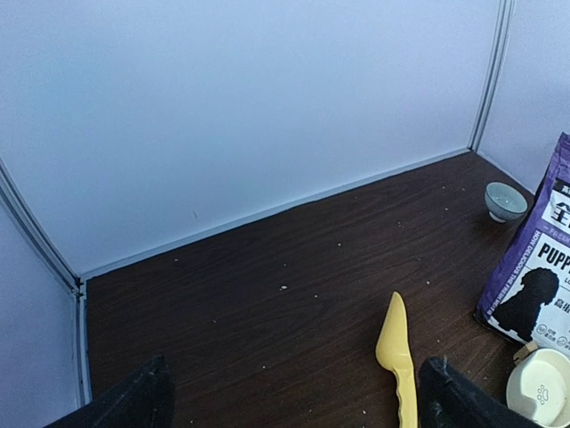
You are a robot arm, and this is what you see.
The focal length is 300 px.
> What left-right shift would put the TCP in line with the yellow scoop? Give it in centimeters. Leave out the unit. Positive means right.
+12.7
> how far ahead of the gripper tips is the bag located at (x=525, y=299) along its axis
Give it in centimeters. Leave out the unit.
20.2
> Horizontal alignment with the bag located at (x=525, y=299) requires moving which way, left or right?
right
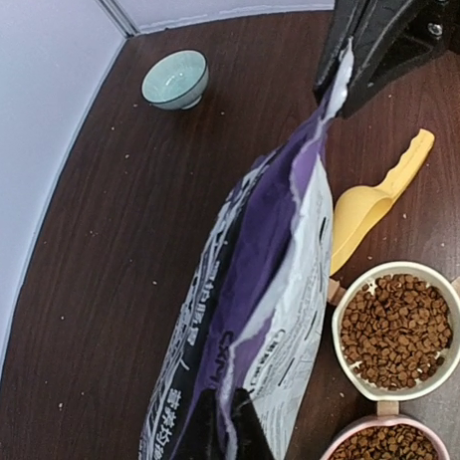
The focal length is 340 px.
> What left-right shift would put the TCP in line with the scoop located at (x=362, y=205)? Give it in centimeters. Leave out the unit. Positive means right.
+13.9
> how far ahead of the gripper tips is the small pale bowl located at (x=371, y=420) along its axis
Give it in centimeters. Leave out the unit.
8.8
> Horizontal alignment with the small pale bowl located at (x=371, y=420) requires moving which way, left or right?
right
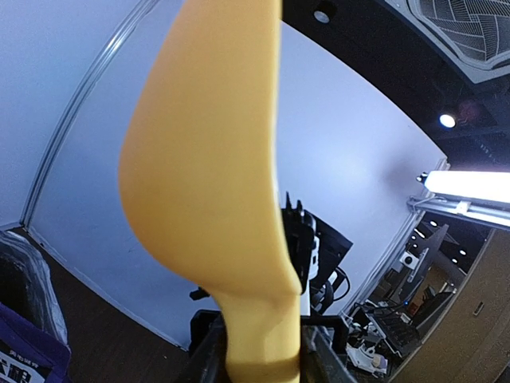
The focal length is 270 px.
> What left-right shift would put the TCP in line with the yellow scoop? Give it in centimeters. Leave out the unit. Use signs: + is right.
-1.7
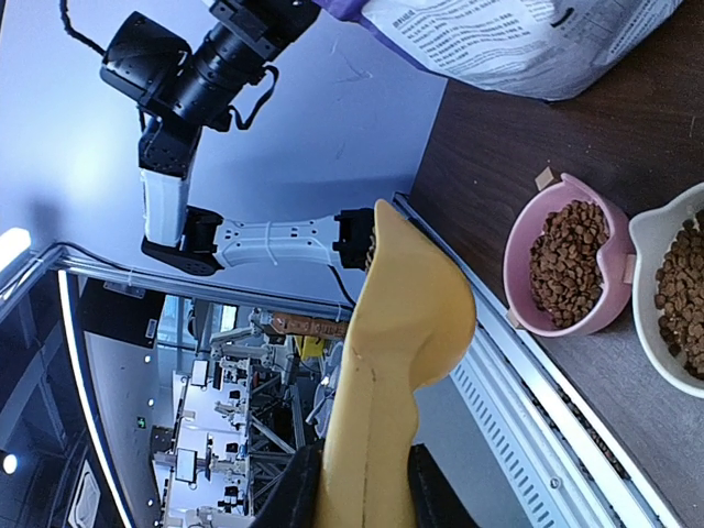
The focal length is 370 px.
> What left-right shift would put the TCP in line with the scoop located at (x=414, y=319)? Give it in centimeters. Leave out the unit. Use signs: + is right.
+1.6
